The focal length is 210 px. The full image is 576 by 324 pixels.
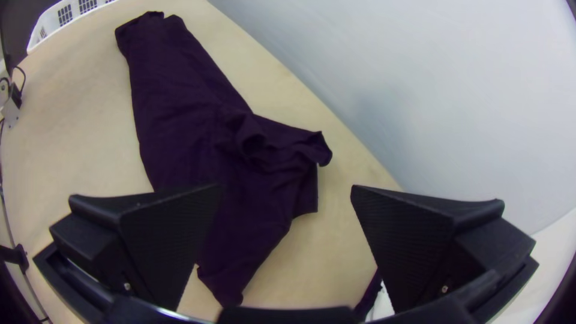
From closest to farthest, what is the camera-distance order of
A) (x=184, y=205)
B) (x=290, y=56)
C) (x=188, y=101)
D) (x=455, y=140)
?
(x=184, y=205), (x=188, y=101), (x=455, y=140), (x=290, y=56)

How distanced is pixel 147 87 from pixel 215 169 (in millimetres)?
203

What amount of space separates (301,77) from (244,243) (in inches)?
20.31

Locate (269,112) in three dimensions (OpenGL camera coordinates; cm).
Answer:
(-3.7, 4.7, -38.4)

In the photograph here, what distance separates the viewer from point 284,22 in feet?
1.785

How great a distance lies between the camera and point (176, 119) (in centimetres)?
28.7

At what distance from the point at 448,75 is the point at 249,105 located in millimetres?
427

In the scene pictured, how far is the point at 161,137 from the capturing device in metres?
0.263

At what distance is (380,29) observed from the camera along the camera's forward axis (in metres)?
0.388

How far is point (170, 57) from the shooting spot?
343mm

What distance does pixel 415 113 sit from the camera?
43.2 centimetres

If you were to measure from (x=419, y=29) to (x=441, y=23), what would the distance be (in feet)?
0.190

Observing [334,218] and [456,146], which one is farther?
[456,146]

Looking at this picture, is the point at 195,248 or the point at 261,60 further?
the point at 261,60

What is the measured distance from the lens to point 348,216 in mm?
336

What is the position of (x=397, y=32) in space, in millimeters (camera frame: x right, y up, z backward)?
(241, 232, -367)

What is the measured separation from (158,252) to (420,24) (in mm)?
503

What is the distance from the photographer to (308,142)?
306 millimetres

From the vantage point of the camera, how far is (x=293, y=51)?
583 mm

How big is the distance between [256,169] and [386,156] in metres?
0.431

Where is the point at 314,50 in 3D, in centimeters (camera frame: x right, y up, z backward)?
(7.3, 24.2, -53.6)

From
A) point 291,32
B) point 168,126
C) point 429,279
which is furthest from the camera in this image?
point 291,32

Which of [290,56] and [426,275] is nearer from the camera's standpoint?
[426,275]
